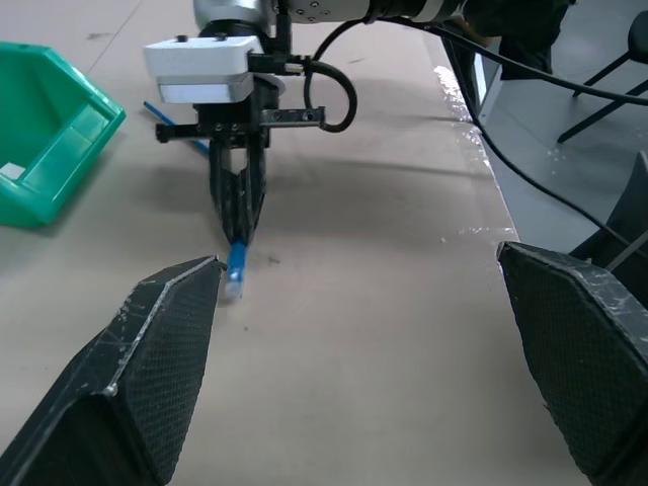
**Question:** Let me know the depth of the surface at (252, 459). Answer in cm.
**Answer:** 18.5 cm

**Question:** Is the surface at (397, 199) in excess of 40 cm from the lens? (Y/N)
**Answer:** N

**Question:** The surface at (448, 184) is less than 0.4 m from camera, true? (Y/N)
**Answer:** Y

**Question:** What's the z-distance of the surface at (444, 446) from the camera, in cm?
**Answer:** 19.0 cm

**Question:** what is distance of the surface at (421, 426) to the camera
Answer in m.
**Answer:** 0.196 m

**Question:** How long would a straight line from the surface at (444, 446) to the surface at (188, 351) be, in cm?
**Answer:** 15.9 cm

